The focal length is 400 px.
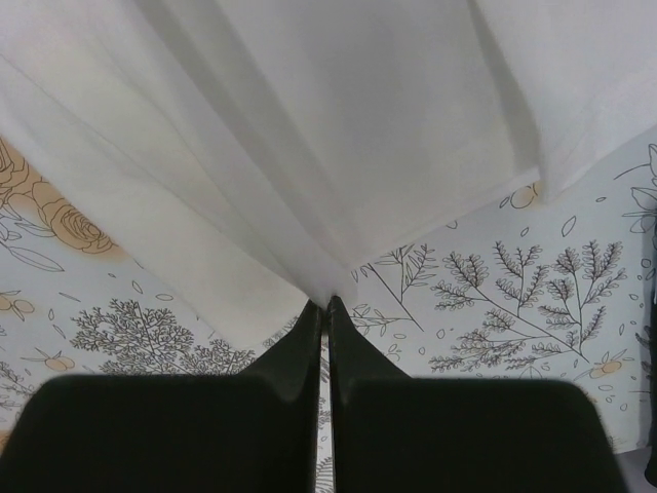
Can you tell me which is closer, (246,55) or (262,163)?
(246,55)

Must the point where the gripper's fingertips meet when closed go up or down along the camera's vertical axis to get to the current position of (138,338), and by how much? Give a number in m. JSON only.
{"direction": "down", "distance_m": 0.024}

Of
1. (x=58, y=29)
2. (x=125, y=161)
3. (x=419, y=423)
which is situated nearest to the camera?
(x=419, y=423)

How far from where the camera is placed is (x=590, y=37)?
0.385ft

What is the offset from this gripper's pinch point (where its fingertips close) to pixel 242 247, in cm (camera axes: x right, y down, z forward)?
(-3.3, -2.1, 1.1)

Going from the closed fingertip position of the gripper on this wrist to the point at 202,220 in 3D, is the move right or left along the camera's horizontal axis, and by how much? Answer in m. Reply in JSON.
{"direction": "left", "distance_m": 0.047}

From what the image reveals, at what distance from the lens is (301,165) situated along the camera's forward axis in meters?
0.14

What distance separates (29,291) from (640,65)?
0.801 ft

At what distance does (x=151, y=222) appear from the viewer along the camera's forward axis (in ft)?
0.50

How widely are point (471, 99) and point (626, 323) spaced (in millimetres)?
152

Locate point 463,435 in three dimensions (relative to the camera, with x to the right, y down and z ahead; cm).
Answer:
(1.0, 1.4, 3.0)

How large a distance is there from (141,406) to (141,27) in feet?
0.39

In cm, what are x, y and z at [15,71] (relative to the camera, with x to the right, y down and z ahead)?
(-9.4, -5.4, 11.9)

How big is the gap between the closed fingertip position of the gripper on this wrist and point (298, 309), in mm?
39

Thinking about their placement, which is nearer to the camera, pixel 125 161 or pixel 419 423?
pixel 419 423

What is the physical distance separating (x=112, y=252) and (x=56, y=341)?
0.237 feet

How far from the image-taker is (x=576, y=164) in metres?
0.14

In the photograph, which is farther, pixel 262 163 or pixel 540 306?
pixel 540 306

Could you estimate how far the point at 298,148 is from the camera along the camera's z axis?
137 millimetres

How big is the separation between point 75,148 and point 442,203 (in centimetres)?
13.1

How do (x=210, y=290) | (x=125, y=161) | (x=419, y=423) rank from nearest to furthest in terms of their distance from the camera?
(x=419, y=423)
(x=125, y=161)
(x=210, y=290)

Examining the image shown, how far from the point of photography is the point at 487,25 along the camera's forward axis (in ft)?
0.38

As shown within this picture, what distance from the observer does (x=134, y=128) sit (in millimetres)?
131

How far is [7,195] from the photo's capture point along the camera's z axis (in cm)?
14.5

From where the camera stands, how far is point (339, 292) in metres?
0.17

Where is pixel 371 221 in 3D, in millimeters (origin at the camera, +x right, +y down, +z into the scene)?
(16, -11, 156)

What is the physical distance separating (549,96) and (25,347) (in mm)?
252
